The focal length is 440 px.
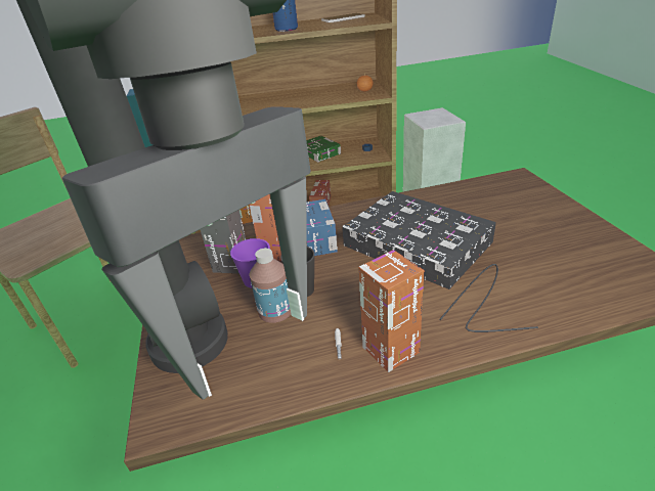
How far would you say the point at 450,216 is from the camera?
3.285 ft

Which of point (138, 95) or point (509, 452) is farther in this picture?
point (509, 452)

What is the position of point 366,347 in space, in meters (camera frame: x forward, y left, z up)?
(0.760, -0.068, -0.176)

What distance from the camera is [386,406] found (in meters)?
1.463

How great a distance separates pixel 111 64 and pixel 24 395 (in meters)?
1.864

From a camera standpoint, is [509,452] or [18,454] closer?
[509,452]

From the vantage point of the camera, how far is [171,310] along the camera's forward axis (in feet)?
0.853

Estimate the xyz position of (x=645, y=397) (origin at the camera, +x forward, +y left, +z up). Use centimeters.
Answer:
(141.3, -101.9, -48.7)

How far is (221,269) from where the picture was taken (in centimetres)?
98.2

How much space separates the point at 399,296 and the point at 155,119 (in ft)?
1.584

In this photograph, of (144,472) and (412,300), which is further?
(144,472)

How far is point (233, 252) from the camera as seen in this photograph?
92.1cm

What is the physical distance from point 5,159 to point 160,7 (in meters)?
1.884

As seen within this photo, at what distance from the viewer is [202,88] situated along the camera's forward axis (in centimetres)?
22.2

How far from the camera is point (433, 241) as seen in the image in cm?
92.5

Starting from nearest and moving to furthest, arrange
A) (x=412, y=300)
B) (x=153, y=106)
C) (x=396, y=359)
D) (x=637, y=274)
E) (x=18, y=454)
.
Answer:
(x=153, y=106) → (x=412, y=300) → (x=396, y=359) → (x=637, y=274) → (x=18, y=454)

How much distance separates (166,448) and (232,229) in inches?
17.21

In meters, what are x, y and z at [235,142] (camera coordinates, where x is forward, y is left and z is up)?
(0.256, 0.053, 0.060)

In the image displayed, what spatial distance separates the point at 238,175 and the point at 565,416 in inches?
58.67

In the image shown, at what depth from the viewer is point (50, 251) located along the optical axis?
5.143 feet

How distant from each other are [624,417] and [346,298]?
3.571ft

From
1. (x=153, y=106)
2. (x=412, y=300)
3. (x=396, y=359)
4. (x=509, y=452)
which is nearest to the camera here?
(x=153, y=106)

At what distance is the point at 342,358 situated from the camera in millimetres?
758
